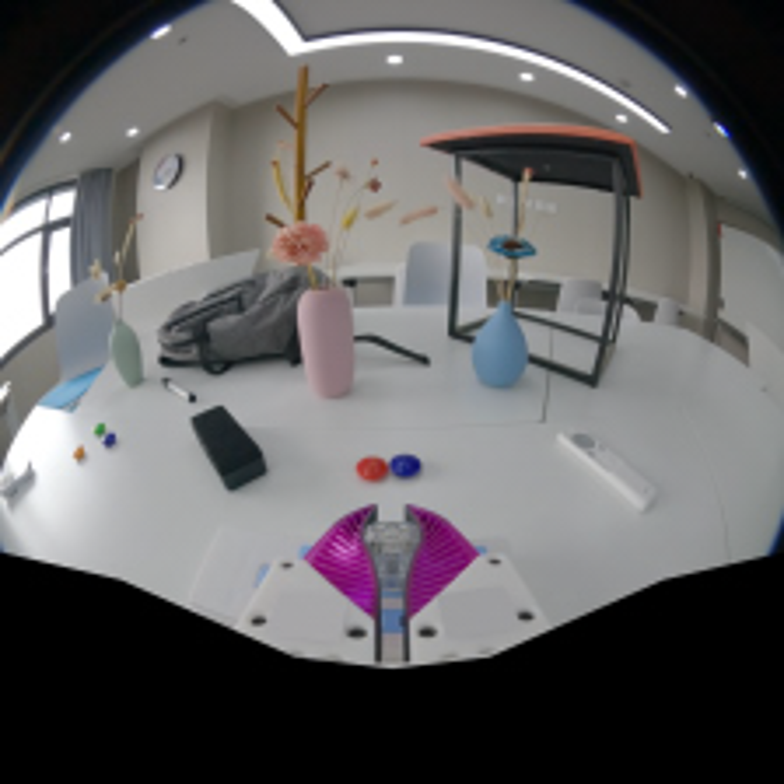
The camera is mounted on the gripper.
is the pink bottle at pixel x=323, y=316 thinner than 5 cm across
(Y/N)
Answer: N.
